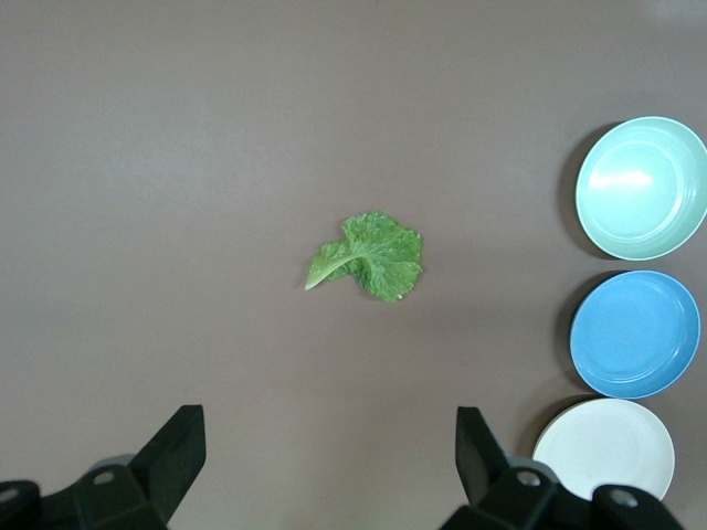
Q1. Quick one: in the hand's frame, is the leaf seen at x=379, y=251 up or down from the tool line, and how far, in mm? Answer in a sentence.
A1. For the arm to point straight at the leaf seen at x=379, y=251, its up/down shift in the gripper frame is 50 millimetres up.

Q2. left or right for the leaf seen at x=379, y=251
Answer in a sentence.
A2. In the photo, the leaf seen at x=379, y=251 is found to the right of the gripper.

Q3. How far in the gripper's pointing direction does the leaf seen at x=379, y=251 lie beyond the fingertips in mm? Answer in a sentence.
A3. To be level with the leaf seen at x=379, y=251, the gripper must still advance 440 millimetres.

